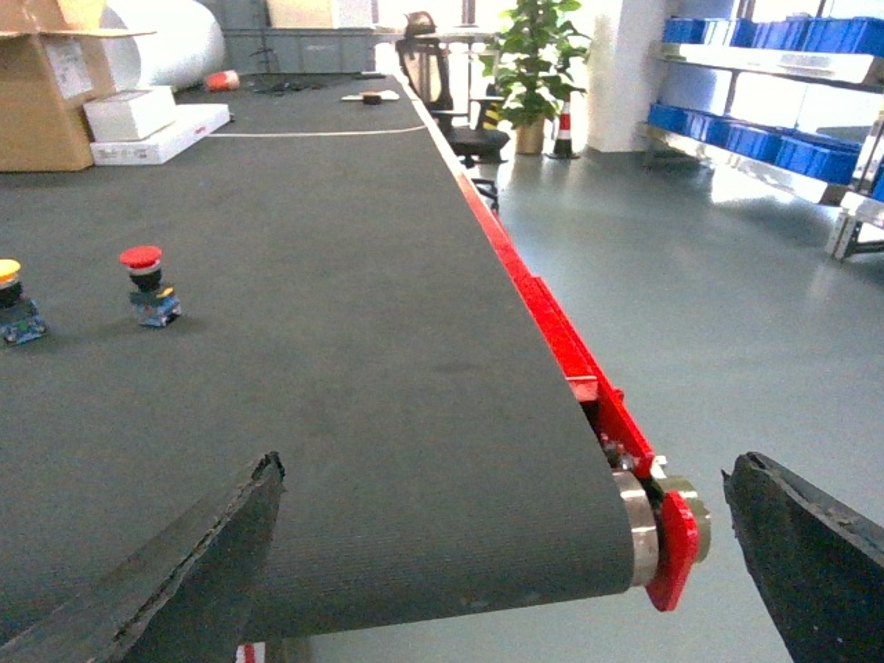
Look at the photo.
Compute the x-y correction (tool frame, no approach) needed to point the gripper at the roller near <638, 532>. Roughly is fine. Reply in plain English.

The horizontal and vertical correction to target the roller near <638, 532> is 120 millimetres right and 240 millimetres down.

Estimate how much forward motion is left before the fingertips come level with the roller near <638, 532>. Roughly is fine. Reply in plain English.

For the fingertips to be even with the roller near <638, 532>, the arm must advance 196 millimetres.

